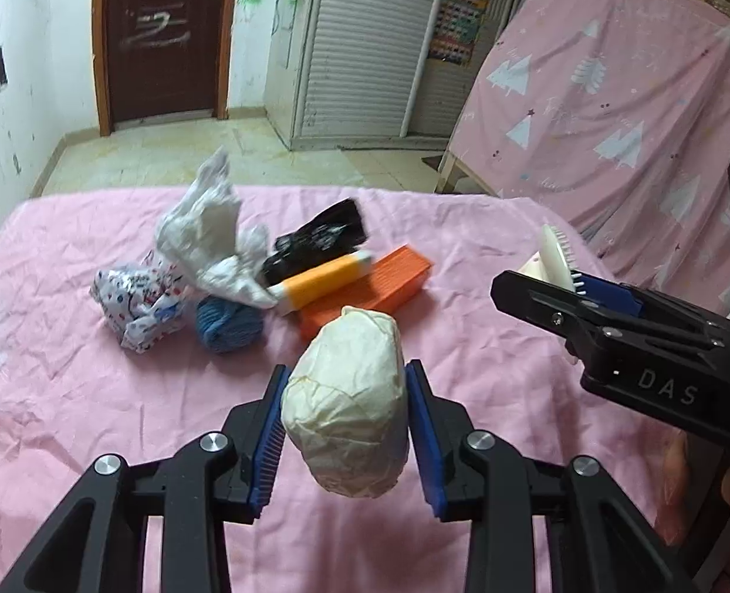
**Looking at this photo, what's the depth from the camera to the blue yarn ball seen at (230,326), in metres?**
It's roughly 0.161 metres from the lens.

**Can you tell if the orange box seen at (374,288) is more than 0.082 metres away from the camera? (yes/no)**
yes

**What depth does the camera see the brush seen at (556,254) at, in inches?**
5.7 inches, roughly.

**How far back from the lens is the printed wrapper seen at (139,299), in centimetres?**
It's about 15.6 centimetres away.

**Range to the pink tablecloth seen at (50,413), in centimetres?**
That's 12.0 centimetres.

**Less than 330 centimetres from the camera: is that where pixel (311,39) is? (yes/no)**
yes

